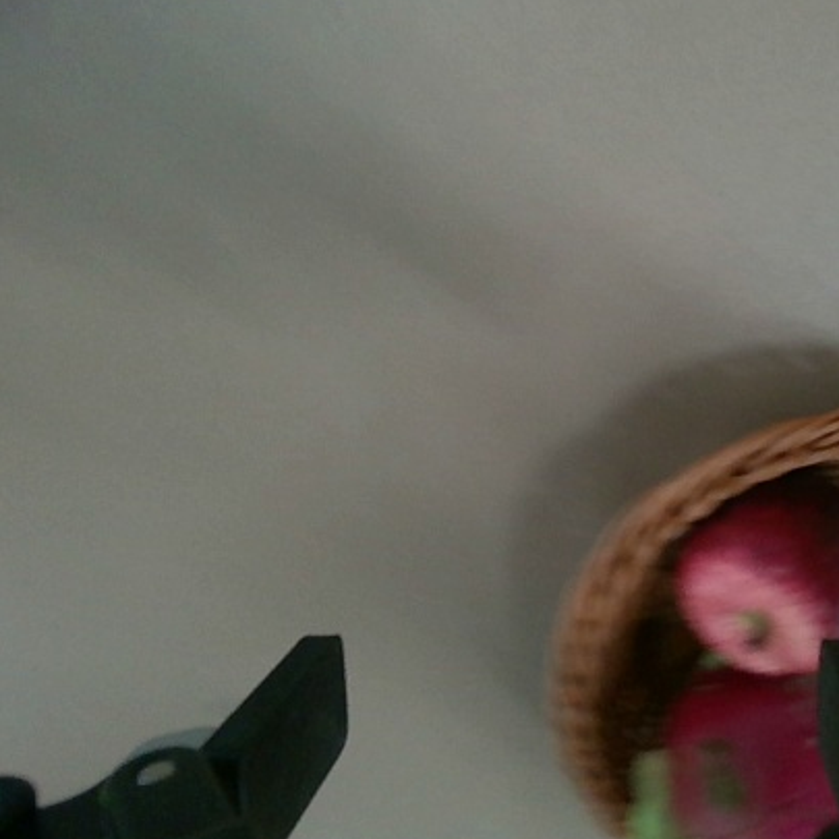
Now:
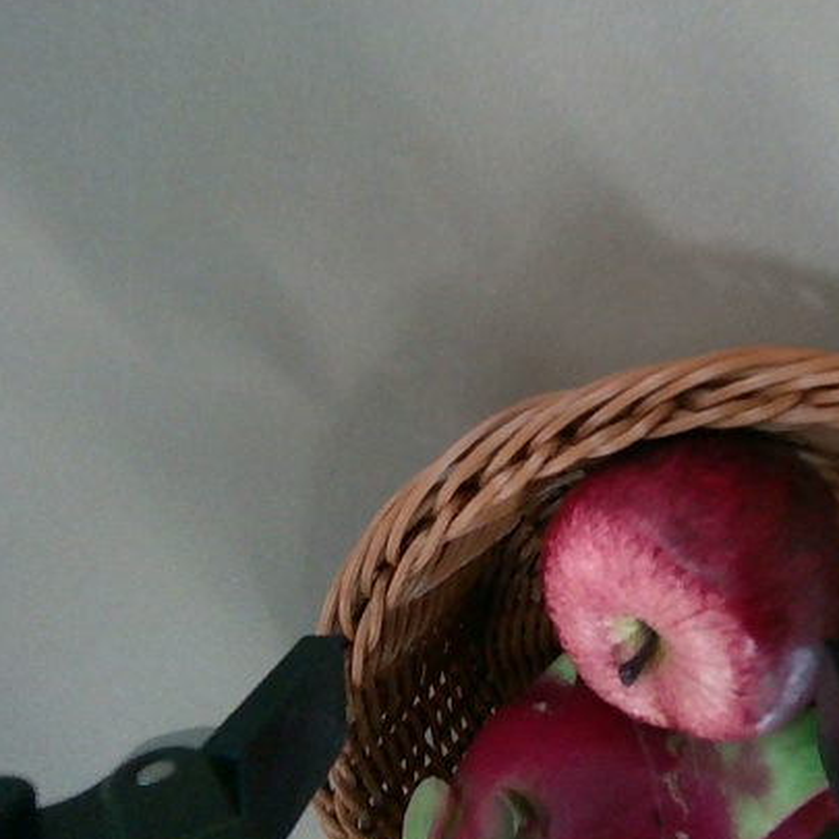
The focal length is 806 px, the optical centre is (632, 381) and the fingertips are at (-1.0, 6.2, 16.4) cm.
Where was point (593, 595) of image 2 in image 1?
[715, 605]
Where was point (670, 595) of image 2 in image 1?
[762, 592]
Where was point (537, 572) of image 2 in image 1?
[677, 600]
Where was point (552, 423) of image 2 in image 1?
[663, 508]
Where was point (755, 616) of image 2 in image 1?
[817, 589]
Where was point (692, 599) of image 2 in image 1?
[776, 590]
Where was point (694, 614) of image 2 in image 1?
[780, 598]
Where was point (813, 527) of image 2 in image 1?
out of view
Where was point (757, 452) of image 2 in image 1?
[796, 486]
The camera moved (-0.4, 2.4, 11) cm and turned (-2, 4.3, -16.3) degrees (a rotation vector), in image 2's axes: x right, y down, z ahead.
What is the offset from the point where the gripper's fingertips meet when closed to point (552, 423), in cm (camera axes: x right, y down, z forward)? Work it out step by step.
Match in image 1: (663, 508)
Lens distortion: small
Corrected for the turn = (663, 508) rotated by (2, -4.3, 16.3) degrees = (570, 475)
Disparity in y = 475 - 423 = 52 px
Pixels from centre = 475 - 381 = 94 px
Depth = (focal length * move down - pixels from centre * move ahead) / disparity = (806 * 2.4 - 94 * 11) / 52 = (1934.4 - 1034) / 52 = 900.4 / 52 = 17.3 cm
Right of the camera = (x - centre x) * depth / focal length = (552 - 632) * 17.3 / 806 = -1.7 cm
Down from the camera = (y - centre y) * depth / focal length = (423 - 381) * 17.3 / 806 = 0.9 cm
From the fingertips = (right, down, depth) - fingertips = (-1.7, 0.9, 17.3) - (-1.0, 6.2, 16.4) = (-0.7, -5.3, 0.9) cm
Between the fingers? no
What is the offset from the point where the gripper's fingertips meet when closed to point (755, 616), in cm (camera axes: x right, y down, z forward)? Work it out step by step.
Match in image 1: (817, 589)
Lens distortion: small
Corrected for the turn = (817, 589) rotated by (2, -4.3, 16.3) degrees = (694, 591)
Disparity in x = 694 - 755 = -61 px
Pixels from centre = 694 - 632 = 62 px
Depth = (focal length * move right - pixels from centre * move ahead) / disparity = (806 * (-0.4) - 62 * 11) / (-61) = (-322.4 - 682) / (-61) = -1004.4 / (-61) = 16.5 cm
Right of the camera = (x - centre x) * depth / focal length = (755 - 632) * 16.5 / 806 = 2.5 cm
Down from the camera = (y - centre y) * depth / focal length = (616 - 381) * 16.5 / 806 = 4.8 cm
From the fingertips = (right, down, depth) - fingertips = (2.5, 4.8, 16.5) - (-1.0, 6.2, 16.4) = (3.5, -1.4, 0.1) cm
Between the fingers? maybe
